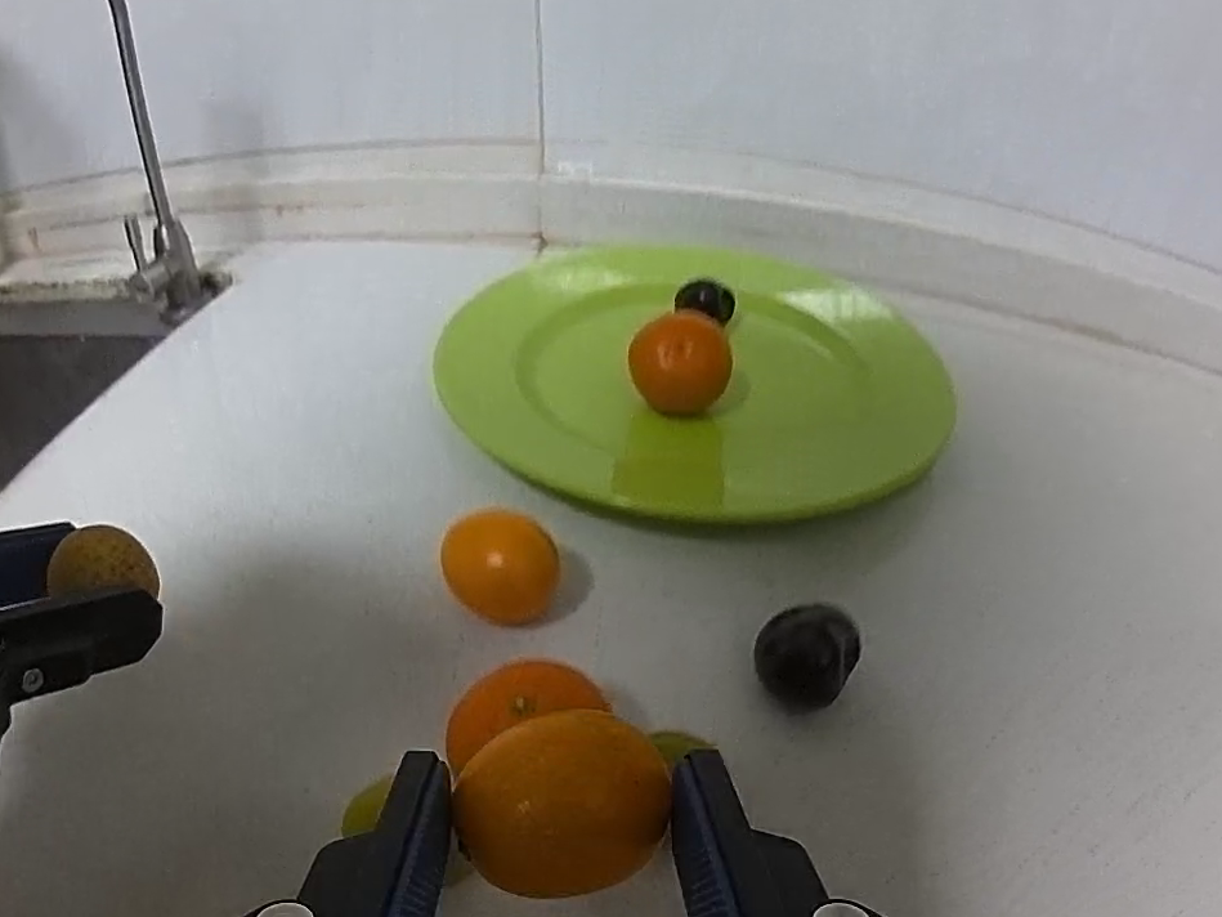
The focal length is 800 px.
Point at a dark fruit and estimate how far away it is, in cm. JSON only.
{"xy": [809, 647], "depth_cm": 20.0}
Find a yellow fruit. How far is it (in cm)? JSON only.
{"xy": [101, 553], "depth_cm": 15.8}
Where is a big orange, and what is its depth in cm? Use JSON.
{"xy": [565, 797], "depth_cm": 10.6}
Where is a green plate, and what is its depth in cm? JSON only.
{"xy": [838, 408], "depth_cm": 30.5}
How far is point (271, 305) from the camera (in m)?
0.413
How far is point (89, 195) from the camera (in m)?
0.508
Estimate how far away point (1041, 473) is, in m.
0.288
